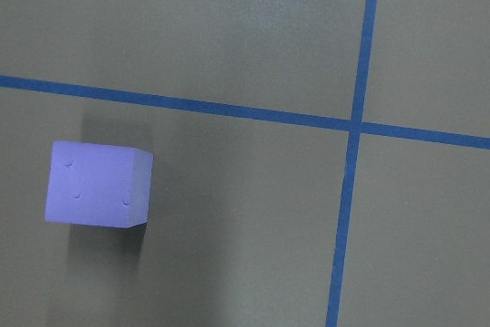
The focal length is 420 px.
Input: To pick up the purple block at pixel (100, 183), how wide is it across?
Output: 8 centimeters
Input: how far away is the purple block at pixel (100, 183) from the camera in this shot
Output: 31 centimeters
